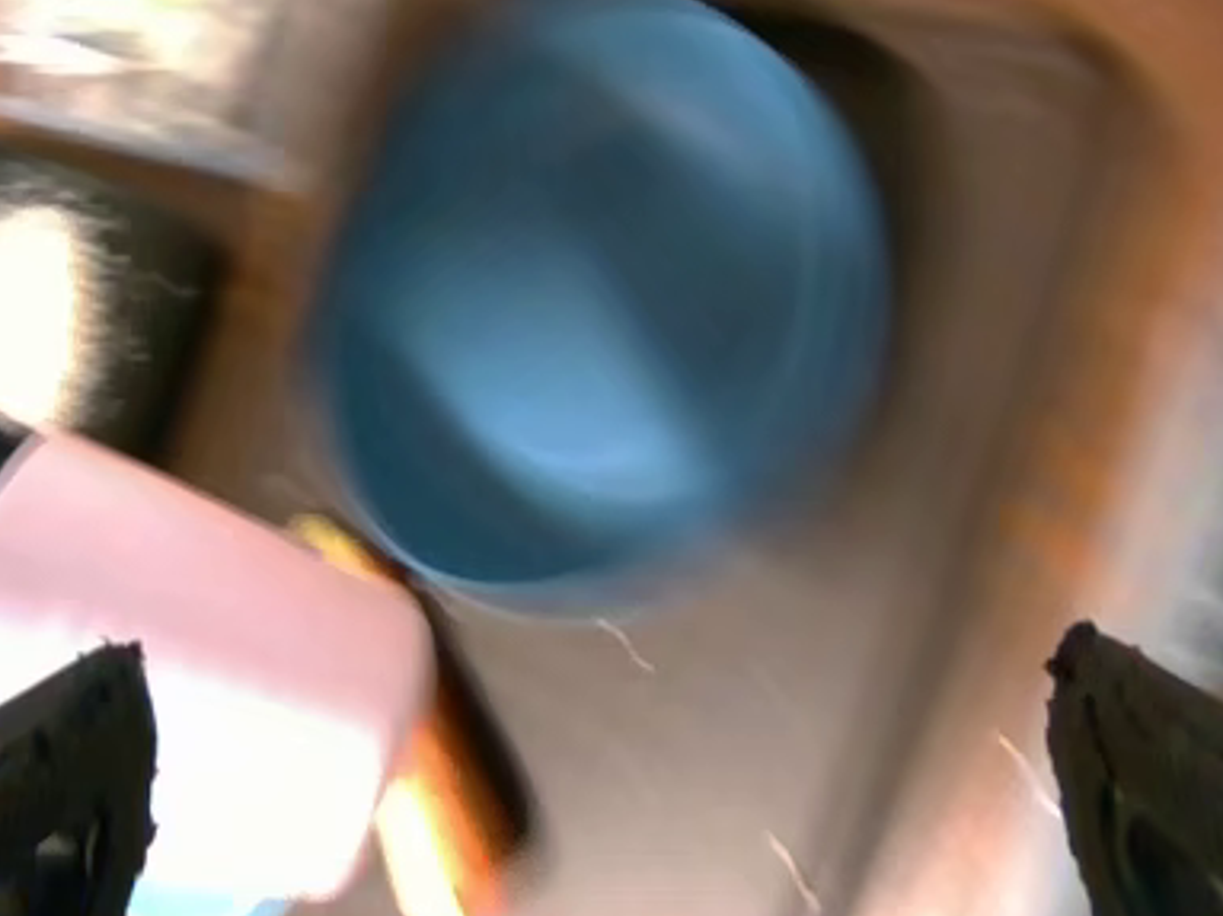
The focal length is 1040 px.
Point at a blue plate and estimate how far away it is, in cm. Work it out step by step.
Position in the image: (601, 314)
Edge pixels: (342, 471), (828, 107)
Span in pixels = √((828 − 342)² + (471 − 107)²) = 607 px
True span ≈ 20.1 cm
Depth = focal length × true span / span in pixels = 1040 × 20.1 / 607 = 34.4 cm
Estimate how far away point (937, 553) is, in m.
0.305
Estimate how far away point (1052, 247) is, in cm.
30.7
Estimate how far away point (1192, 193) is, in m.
0.292
